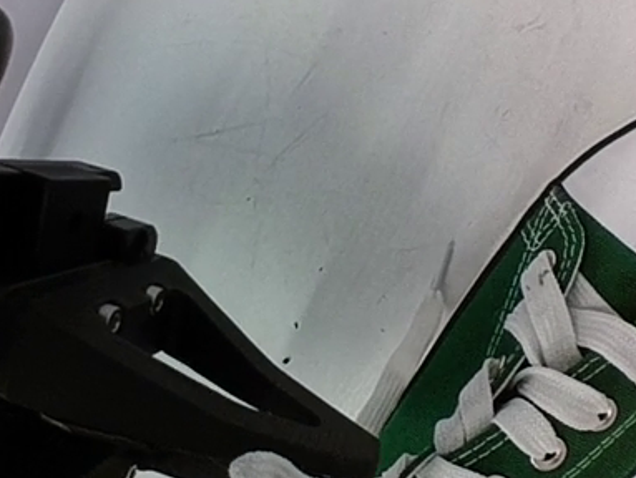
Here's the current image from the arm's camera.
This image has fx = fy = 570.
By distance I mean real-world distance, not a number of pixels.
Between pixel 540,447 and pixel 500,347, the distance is 3 cm.
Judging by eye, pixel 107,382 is 10 cm from the camera.
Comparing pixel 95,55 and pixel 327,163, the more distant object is pixel 95,55.
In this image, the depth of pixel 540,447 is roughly 13 cm.
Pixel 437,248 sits 23 cm from the camera.
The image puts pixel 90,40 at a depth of 46 cm.
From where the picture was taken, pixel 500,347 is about 16 cm away.
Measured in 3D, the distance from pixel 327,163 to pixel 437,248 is 7 cm.
